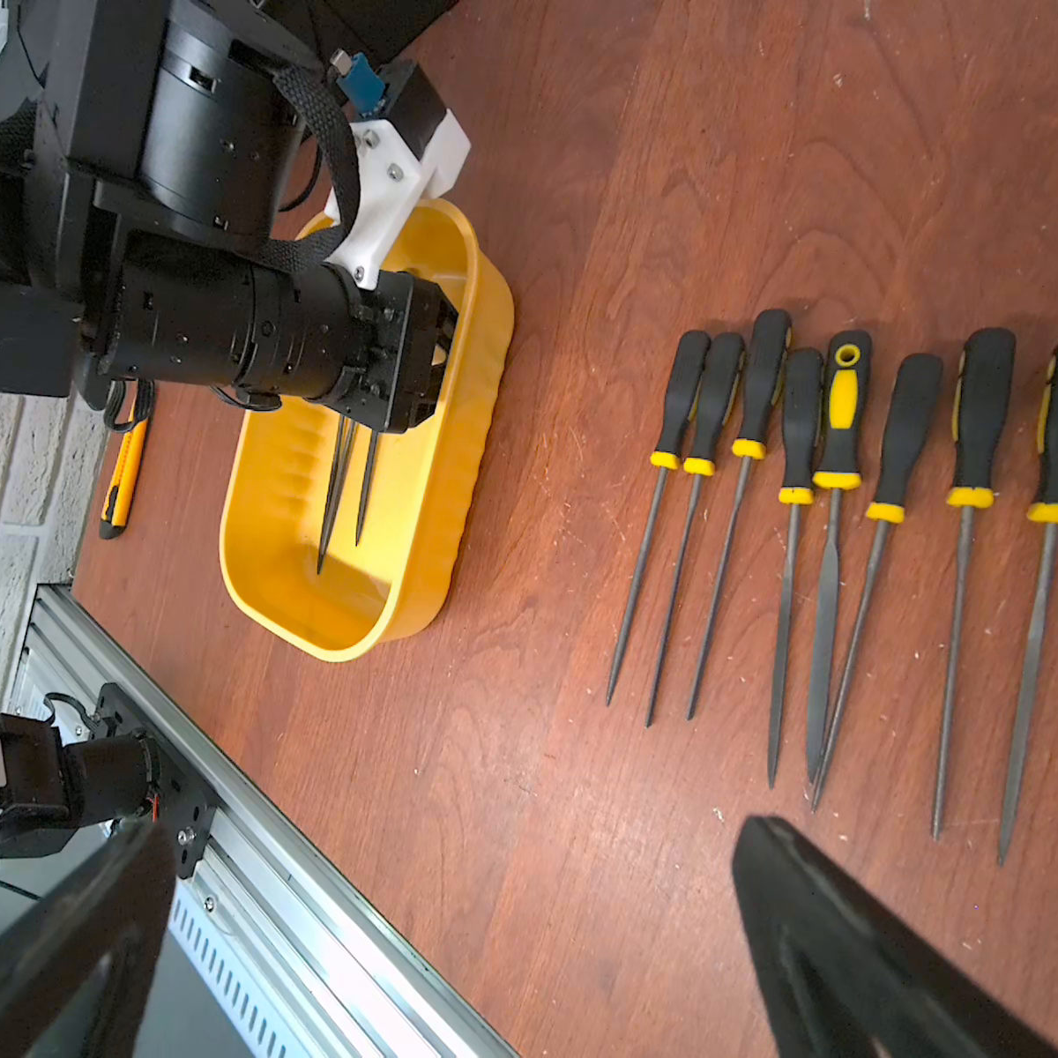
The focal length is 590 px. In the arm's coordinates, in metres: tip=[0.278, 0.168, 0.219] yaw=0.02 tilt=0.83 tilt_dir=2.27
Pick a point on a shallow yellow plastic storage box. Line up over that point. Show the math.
Shallow yellow plastic storage box: pixel (305, 611)
Going straight down, the gripper lands at: (725, 703)
Gap right in the image ≈ -0.242 m
Gap up in the image ≈ 0.038 m
Image right, in the arm's axes = (cos(yaw), sin(yaw)) = (cos(0.02), sin(0.02)) = (1.000, 0.020)
Image up, in the arm's axes = (-sin(yaw), cos(yaw)) = (-0.020, 1.000)
Move = gap right × image right + gap up × image up = -0.242 × (1.000, 0.020) + 0.038 × (-0.020, 1.000) = (-0.243, 0.033) m
Target = tip + move = (0.278, 0.168) + (-0.243, 0.033) = (0.035, 0.201) m
Distance to move = √((-0.243)² + 0.033²) = 0.245 m
Lined up before moving (within 0.02 m)? 0.245 ≥ 0.02, so no
